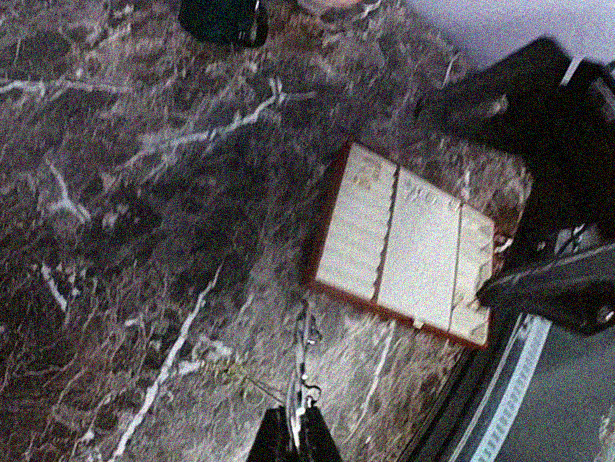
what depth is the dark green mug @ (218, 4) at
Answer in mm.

320

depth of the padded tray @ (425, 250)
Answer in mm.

357

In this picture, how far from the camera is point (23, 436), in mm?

189

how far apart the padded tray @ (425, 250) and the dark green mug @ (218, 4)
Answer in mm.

320

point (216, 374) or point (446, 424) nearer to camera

point (216, 374)

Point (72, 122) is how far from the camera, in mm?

278

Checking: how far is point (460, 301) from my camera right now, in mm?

358

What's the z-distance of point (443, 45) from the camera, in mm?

562

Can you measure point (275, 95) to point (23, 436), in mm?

390

